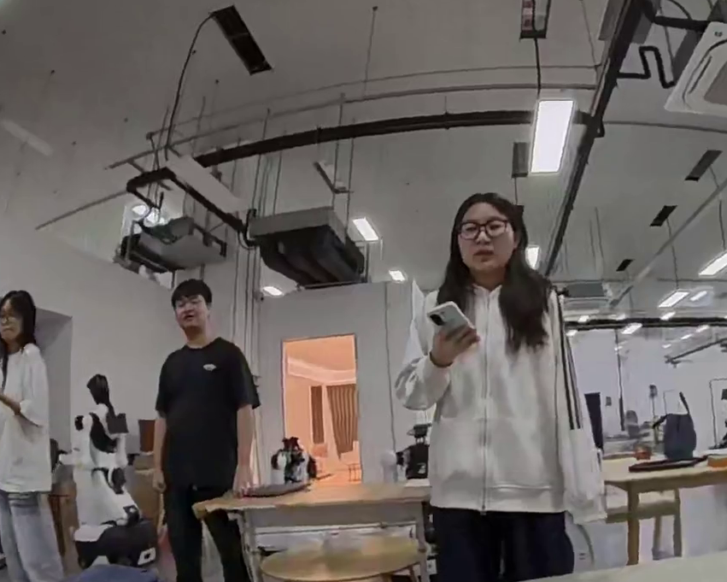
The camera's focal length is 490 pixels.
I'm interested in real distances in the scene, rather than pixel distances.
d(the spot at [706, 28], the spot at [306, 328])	6.16 m
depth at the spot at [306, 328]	7.30 m
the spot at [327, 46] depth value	5.63 m
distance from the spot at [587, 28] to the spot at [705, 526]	5.50 m
